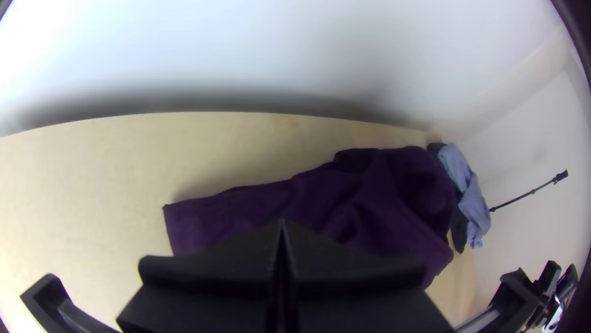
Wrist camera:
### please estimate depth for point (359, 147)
~34 cm

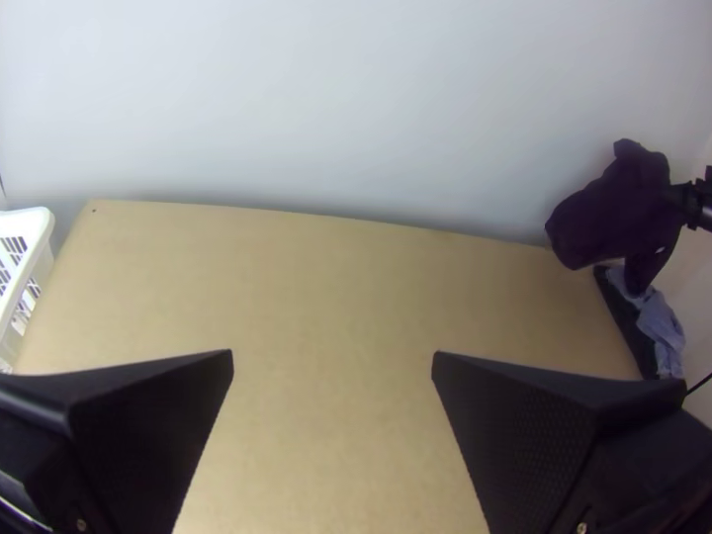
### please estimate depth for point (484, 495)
~7 cm

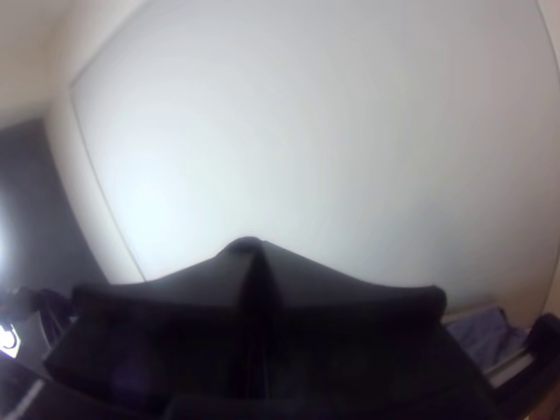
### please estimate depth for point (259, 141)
~72 cm

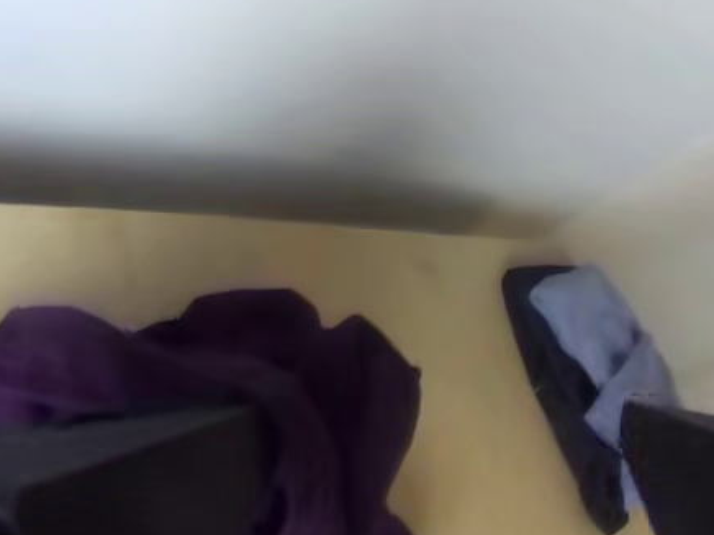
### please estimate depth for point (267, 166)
~56 cm

